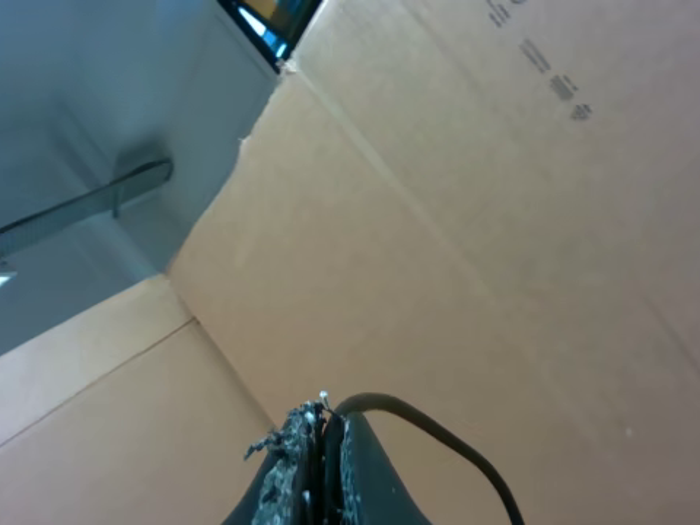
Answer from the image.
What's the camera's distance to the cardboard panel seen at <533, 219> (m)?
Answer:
0.45
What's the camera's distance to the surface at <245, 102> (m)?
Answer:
3.32
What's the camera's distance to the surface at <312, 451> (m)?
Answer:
0.07
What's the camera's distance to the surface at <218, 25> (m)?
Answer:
3.12
